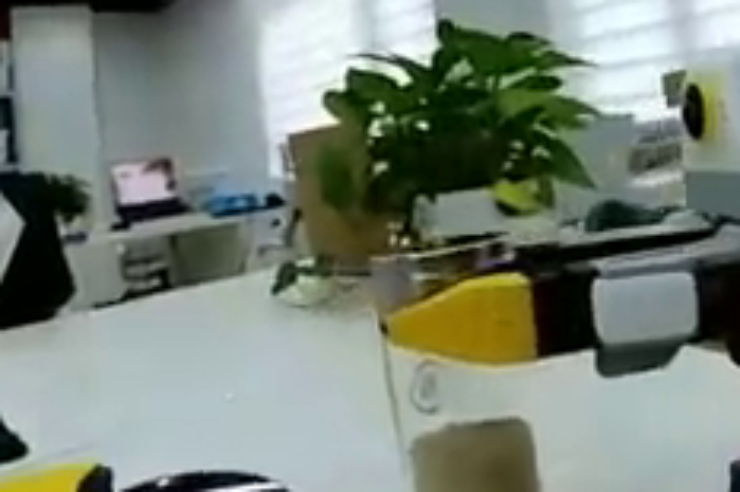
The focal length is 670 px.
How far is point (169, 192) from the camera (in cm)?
321.9
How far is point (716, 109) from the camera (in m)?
0.223
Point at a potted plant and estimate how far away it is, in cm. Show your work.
Location: (458, 134)
Opposite edges: (322, 163), (570, 95)
Size in pixels = √((570 - 322)² + (163 - 95)²) = 257 px
True size ≈ 34.5 cm
Depth = focal length × true size / size in pixels = 670 × 34.5 / 257 = 89.9 cm
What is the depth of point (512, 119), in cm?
86.5
